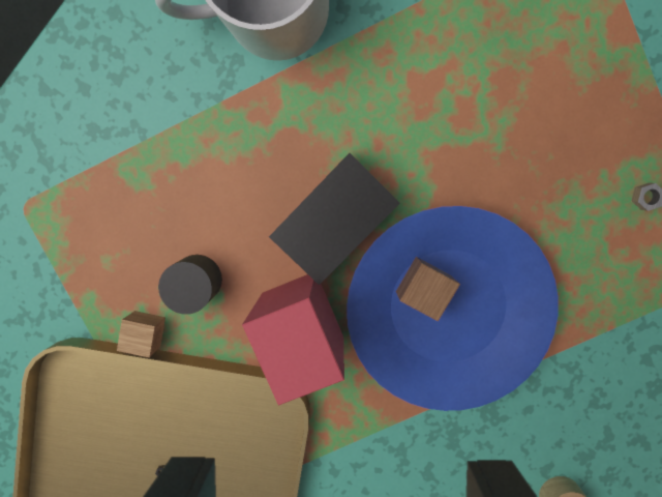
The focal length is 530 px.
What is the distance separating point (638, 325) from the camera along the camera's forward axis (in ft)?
1.454

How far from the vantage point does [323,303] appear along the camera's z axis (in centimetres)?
40.2

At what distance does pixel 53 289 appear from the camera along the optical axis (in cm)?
44.7

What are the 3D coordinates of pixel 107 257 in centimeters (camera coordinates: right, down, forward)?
(-18.7, 0.7, 44.0)

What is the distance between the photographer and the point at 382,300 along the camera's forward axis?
433 mm

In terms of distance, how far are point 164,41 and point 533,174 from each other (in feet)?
1.024

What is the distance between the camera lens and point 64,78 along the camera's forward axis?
0.421m

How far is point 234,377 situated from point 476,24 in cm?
34.7

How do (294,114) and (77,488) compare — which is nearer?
(294,114)

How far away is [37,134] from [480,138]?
1.176 feet

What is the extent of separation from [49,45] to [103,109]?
6.4 centimetres

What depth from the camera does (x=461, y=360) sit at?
0.443 metres

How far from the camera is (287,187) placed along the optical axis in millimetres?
429

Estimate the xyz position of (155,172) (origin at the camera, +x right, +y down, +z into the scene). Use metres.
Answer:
(-0.143, -0.062, 0.429)

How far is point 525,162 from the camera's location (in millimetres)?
422

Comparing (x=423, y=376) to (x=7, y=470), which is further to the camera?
(x=7, y=470)
